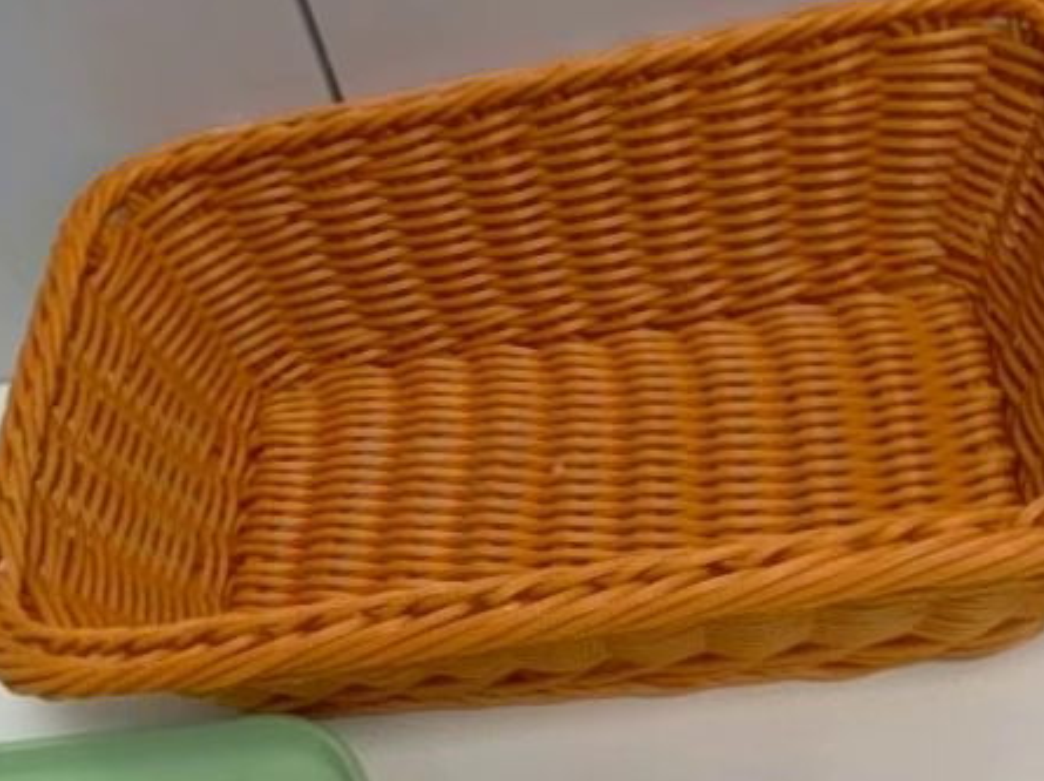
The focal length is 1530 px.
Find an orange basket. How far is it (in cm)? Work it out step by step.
Pixel: (590, 374)
Endpoints: (542, 69), (649, 691)
Apparent span = √((649 − 542)² + (691 − 69)²) = 631 px
Actual span ≈ 18.2 cm
Distance = focal length × actual span / apparent span = 1530 × 18.2 / 631 = 44.1 cm
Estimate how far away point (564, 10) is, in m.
0.438
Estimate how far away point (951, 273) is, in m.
0.453
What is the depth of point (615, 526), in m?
0.435
